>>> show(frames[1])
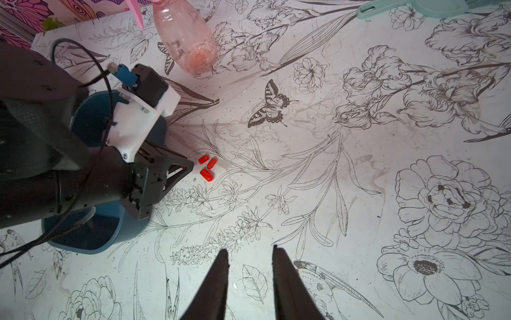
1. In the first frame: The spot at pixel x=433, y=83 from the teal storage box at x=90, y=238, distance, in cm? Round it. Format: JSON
{"result_cm": 57}
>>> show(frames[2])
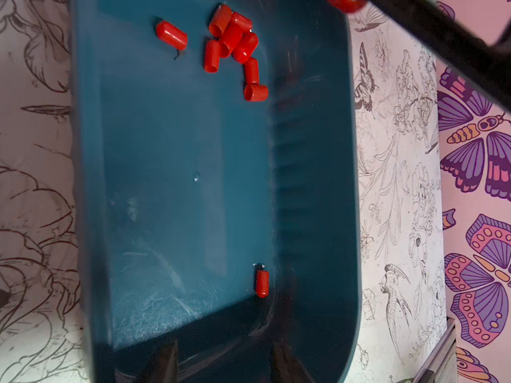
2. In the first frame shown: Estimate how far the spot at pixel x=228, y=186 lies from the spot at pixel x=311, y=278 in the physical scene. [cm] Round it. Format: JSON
{"result_cm": 17}
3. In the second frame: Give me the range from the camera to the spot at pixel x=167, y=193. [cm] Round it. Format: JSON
{"result_cm": 16}
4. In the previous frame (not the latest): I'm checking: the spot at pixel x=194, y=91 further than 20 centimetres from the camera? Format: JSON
{"result": true}
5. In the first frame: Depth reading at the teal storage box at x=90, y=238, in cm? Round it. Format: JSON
{"result_cm": 30}
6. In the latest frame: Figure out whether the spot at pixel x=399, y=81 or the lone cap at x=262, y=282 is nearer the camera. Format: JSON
{"result": "lone cap at x=262, y=282"}
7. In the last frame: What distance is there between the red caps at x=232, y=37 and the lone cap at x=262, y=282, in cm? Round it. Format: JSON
{"result_cm": 16}
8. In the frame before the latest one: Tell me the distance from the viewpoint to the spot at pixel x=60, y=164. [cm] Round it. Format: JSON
{"result_cm": 14}
